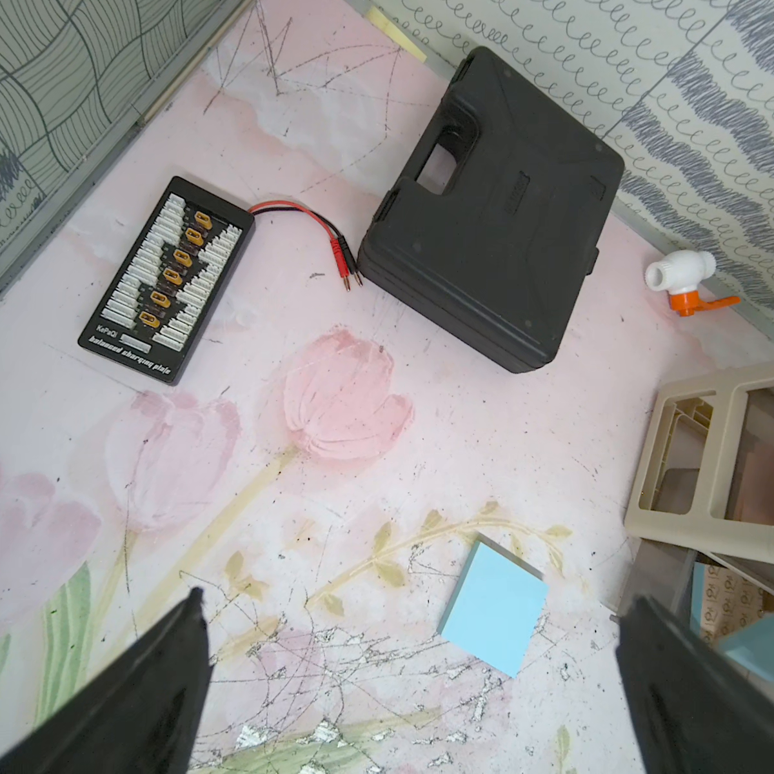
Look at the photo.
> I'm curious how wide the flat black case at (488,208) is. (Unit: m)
It measures about 0.188 m.
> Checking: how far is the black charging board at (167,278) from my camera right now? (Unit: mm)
The black charging board at (167,278) sits about 329 mm away.
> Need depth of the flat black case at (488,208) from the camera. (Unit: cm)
That's 37.0 cm.
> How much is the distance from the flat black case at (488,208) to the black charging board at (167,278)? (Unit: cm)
Looks like 26.1 cm.
